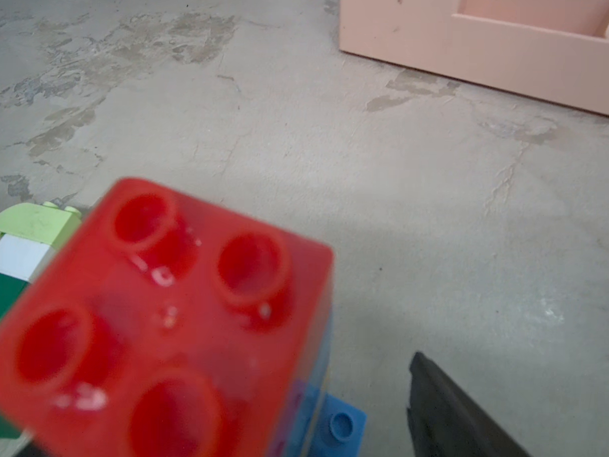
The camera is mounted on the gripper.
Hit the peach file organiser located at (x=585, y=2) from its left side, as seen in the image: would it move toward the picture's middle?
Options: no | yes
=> no
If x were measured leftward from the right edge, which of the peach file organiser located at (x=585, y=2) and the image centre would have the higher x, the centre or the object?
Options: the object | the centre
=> the centre
